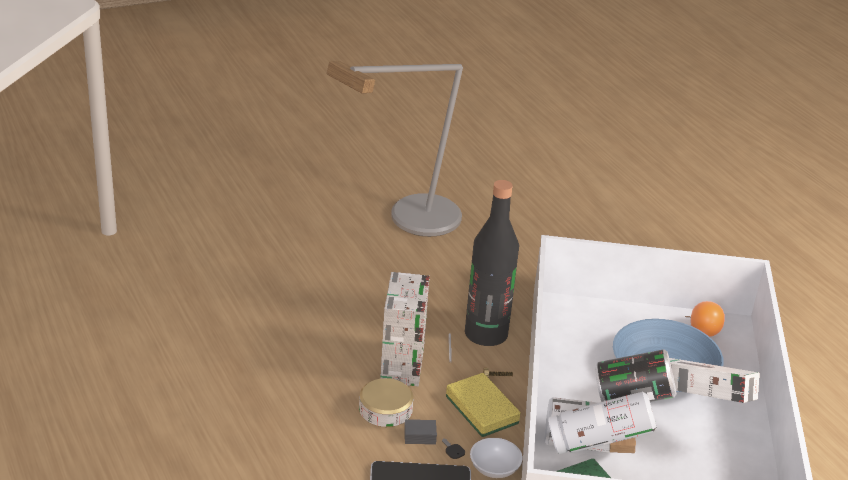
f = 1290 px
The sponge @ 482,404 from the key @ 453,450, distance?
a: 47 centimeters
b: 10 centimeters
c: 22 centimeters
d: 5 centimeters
b
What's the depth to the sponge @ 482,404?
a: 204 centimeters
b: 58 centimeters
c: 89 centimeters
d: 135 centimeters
a
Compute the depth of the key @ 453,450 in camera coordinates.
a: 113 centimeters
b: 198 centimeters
b
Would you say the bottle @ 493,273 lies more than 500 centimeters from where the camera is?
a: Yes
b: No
b
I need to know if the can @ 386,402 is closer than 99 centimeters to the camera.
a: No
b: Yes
a
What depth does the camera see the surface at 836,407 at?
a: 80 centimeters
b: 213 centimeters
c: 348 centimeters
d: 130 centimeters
b
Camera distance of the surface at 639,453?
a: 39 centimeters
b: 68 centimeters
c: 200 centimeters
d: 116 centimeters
c
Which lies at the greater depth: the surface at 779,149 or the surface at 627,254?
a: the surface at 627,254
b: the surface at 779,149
b
